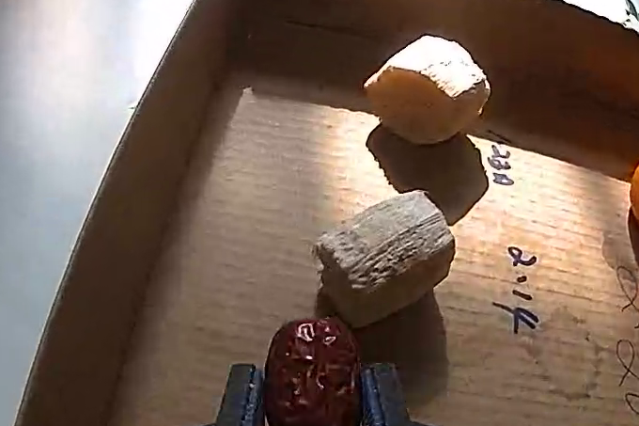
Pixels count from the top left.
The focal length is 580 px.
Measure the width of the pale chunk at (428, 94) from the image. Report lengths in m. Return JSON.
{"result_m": 0.034}

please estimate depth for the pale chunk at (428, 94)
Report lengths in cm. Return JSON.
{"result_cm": 16.6}

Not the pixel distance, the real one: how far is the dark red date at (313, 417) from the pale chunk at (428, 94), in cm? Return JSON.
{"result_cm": 10.1}

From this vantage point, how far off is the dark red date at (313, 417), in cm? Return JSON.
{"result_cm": 11.1}

